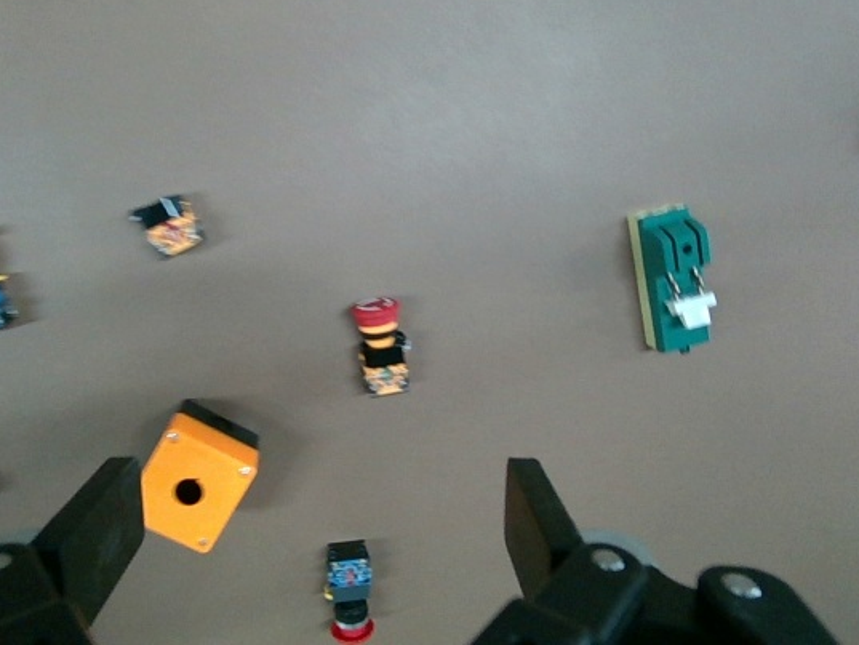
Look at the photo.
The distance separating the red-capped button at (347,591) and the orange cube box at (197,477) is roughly 17 centimetres.
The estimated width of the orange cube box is 7 centimetres.
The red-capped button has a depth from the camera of 52 centimetres.
